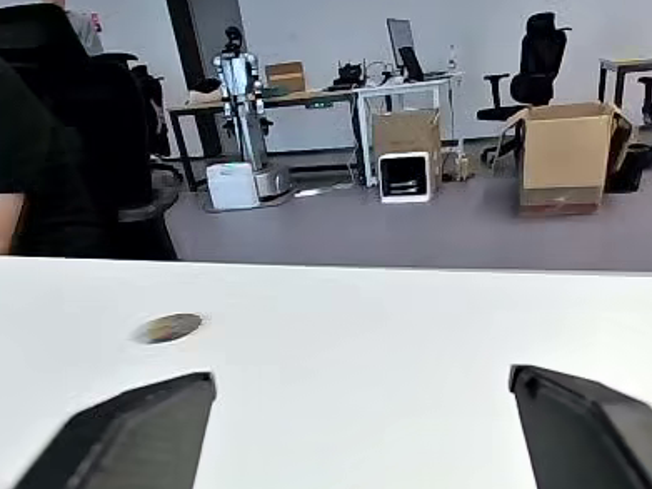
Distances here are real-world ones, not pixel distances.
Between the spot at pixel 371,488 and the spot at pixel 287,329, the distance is 166 mm.
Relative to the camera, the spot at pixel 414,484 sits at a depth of 208 mm.
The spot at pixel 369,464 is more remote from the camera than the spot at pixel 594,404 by 159 mm.
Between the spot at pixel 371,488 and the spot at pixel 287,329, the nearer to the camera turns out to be the spot at pixel 371,488.
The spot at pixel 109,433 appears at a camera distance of 67 mm.
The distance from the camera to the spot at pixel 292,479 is 223 mm.
